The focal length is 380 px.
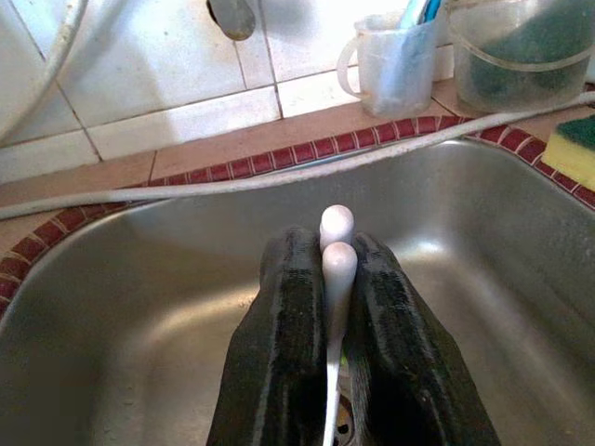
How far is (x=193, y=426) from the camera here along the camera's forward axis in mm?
324

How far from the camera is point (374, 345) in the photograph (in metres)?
0.06

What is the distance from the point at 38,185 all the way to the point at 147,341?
0.18 metres

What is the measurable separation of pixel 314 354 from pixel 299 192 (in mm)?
282

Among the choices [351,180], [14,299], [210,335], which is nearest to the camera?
[14,299]

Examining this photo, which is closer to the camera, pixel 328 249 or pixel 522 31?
pixel 328 249

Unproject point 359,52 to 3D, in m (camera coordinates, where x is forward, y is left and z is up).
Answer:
(0.331, -0.052, 0.150)

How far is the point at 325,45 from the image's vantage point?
356 millimetres

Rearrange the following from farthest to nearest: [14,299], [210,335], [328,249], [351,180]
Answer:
[210,335] > [351,180] > [14,299] > [328,249]

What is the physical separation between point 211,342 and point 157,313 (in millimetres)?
61

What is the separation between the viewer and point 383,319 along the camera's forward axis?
65mm

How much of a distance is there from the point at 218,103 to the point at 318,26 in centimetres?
12.0

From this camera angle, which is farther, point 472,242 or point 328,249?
point 472,242

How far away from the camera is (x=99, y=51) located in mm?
320

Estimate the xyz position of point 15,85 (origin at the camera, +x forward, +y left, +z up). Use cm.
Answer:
(32.1, 24.7, 11.7)

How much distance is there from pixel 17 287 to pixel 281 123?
10.33 inches

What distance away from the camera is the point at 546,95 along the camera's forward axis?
29.4cm

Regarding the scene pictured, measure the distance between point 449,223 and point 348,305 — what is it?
12.47 inches

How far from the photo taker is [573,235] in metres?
0.25

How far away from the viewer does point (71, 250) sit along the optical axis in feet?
0.98

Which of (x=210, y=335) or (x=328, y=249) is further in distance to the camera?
(x=210, y=335)

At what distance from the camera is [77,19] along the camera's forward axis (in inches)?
11.02

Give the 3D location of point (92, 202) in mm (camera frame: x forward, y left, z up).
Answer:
(315, 177, 16)
